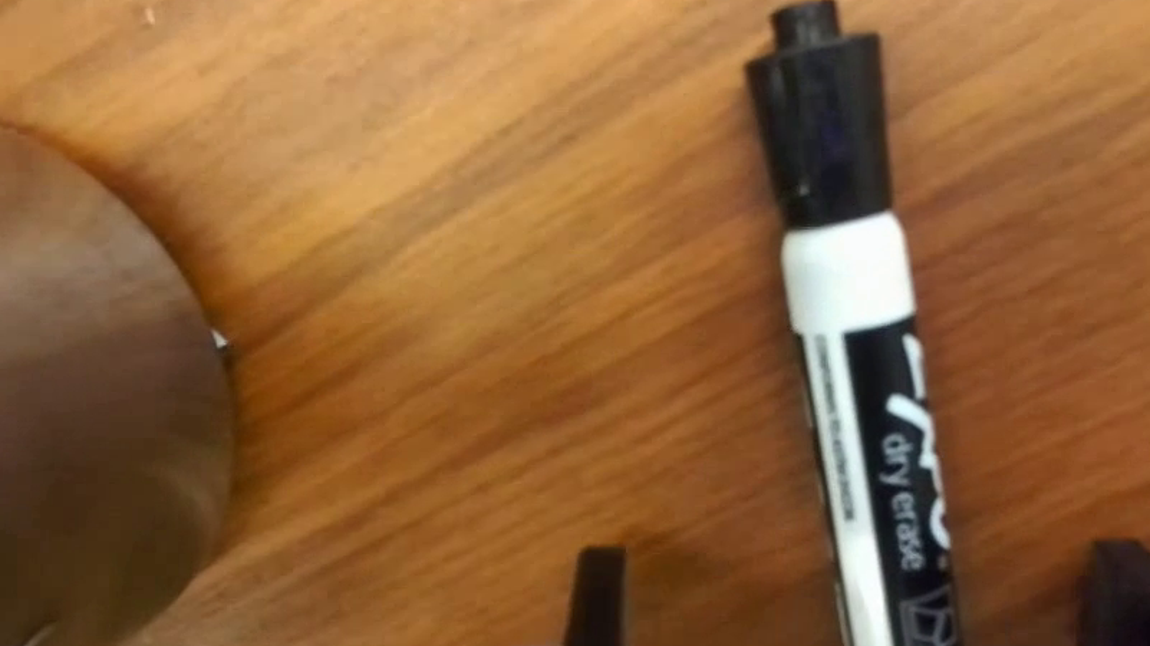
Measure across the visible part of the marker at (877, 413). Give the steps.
Actual size ≈ 1.7 cm
Edges: (810, 423), (927, 406)
Size in pixels = √((927 - 810)² + (423 - 406)²) = 118 px
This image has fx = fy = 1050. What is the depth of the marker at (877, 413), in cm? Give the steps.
Distance from the camera = focal length × actual size / size in pixels = 1050 × 1.7 / 118 = 15.1 cm
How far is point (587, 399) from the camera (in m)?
0.166
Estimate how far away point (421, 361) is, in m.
0.166
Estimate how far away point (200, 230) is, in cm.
16.4
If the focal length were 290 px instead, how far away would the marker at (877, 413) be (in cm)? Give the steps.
Distance from the camera = focal length × actual size / size in pixels = 290 × 1.7 / 118 = 4.2 cm
